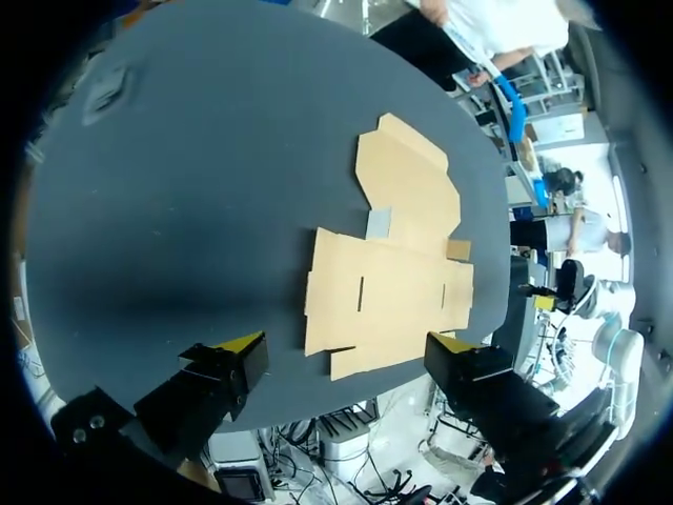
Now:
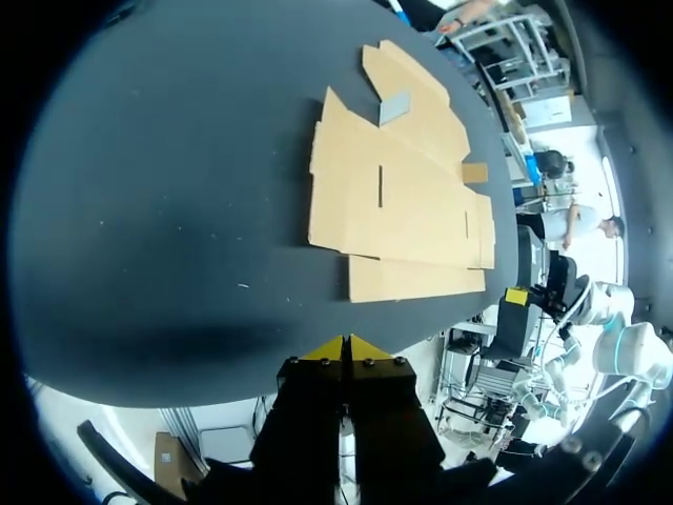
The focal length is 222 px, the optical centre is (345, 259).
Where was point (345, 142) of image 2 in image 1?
[332, 268]
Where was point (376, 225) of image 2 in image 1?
[354, 325]
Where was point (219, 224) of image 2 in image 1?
hidden
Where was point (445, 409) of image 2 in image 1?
[439, 422]
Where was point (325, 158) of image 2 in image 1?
[315, 296]
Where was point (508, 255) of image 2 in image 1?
[493, 302]
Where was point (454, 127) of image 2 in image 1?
[447, 200]
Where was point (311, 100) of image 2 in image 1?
[306, 229]
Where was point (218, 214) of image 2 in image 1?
[247, 337]
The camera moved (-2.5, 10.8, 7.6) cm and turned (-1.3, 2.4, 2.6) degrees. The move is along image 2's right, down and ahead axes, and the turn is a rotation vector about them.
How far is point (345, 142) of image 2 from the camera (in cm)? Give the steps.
In image 1: (332, 268)
Lens distortion: too large to triangulate
Estimated depth ≈ 17.5 cm
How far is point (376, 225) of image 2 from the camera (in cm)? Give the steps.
In image 1: (354, 325)
Lens distortion: small
With the camera's turn undone = (354, 325) rotated by (1.3, -2.4, -2.6) degrees = (348, 319)
Disparity in y = 319 − 225 = 94 px
Pixels from centre = 319 − 259 = 60 px
Depth = (focal length × move down − pixels from centre × move ahead) / disparity = (222 × 10.8 − 60 × 7.6) / 94 = (2397.6 − 456) / 94 = 1941.6 / 94 = 20.7 cm
